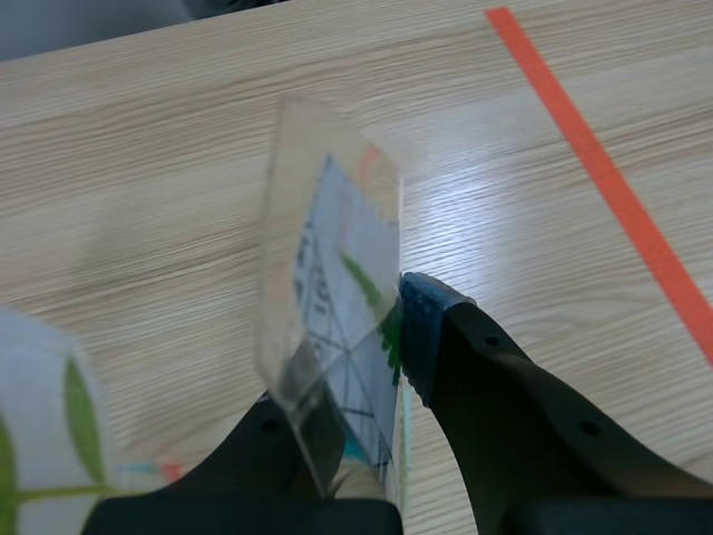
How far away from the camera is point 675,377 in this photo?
22.7cm

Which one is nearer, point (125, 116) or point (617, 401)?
point (617, 401)

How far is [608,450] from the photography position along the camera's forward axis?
0.064 meters

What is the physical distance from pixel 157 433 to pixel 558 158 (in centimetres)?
28.8

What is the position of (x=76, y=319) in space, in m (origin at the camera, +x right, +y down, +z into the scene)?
(-0.162, 0.024, 0.247)

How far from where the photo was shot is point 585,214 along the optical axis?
26.8cm

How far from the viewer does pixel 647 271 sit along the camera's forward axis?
25.1 cm

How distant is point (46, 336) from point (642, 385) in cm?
32.4

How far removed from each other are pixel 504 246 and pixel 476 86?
0.130m

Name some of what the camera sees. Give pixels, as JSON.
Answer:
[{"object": "leaf card", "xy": [334, 289]}]

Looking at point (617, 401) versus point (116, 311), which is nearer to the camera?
point (617, 401)

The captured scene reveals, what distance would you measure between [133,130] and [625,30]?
1.230 feet

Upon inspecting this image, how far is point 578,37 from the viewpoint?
33.1cm

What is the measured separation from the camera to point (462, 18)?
0.343 m

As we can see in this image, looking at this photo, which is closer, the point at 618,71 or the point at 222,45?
the point at 618,71

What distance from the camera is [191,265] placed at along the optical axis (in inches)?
10.21

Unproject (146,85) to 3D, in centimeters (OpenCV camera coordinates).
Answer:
(-15.9, -14.3, 32.3)

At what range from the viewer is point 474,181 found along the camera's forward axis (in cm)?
28.0
